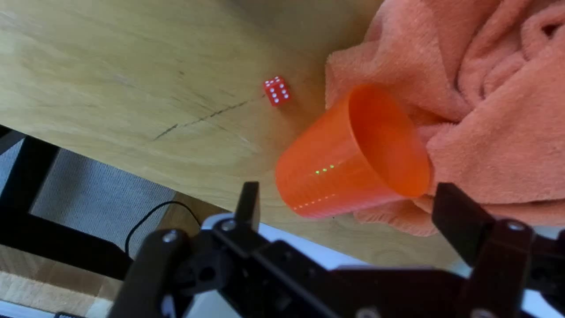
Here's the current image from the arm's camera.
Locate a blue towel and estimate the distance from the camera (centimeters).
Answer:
This photo doesn't show any blue towel.
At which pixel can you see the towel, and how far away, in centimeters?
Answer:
(499, 145), 19.3 cm
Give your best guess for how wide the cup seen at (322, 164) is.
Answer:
Probably around 6.8 cm.
